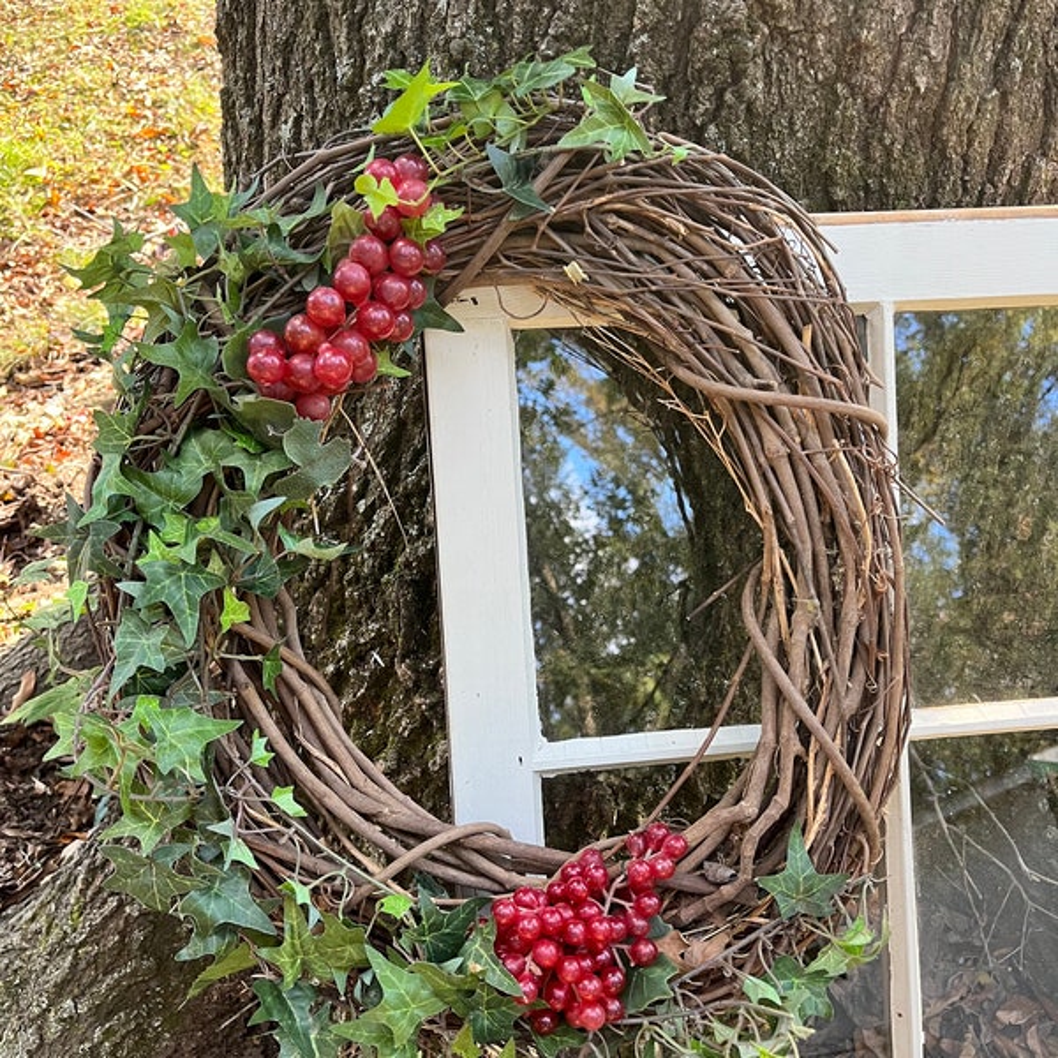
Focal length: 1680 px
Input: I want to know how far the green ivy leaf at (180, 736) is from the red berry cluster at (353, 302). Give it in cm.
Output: Somewhere around 25.1 centimetres.
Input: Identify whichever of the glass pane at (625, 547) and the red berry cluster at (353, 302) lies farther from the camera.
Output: The glass pane is the farther one.
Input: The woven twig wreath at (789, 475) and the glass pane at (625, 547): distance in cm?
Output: That's roughly 15.3 centimetres.
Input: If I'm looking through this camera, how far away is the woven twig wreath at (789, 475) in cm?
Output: I'd say 95.5 centimetres.
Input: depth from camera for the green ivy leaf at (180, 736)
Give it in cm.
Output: 88.7 centimetres from the camera.
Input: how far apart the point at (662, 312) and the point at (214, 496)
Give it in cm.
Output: Just about 27.2 centimetres.
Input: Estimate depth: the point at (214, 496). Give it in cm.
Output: About 93.4 centimetres.
